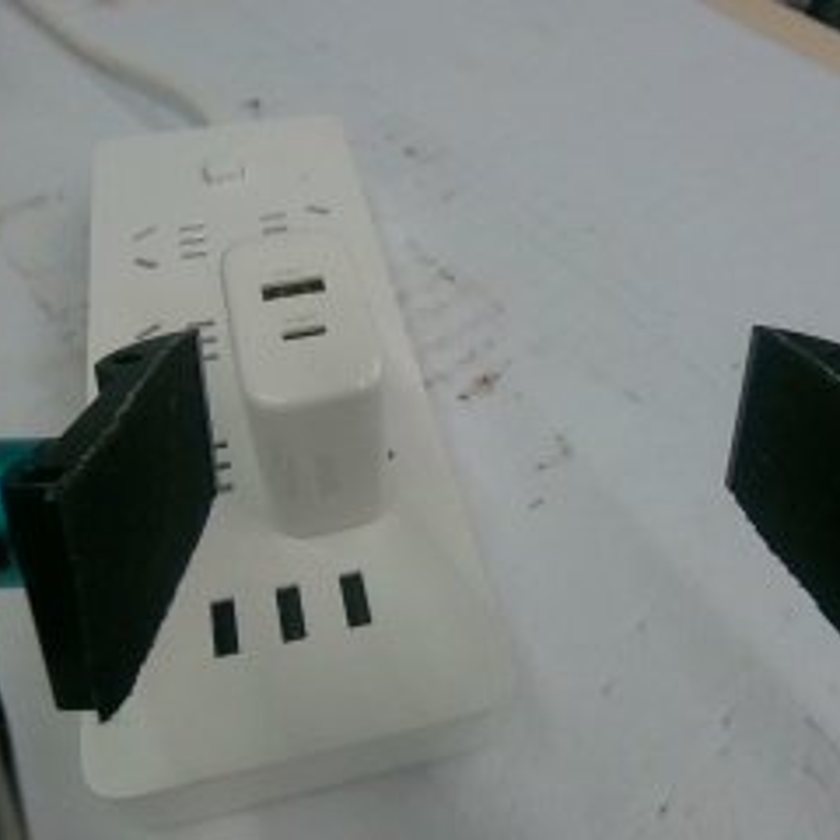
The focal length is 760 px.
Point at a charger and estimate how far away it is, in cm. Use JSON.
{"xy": [313, 376], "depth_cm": 14.0}
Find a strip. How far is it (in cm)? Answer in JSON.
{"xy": [299, 698], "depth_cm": 15.1}
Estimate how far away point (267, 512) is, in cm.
17.6
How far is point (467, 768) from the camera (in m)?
0.172
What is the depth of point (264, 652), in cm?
15.6
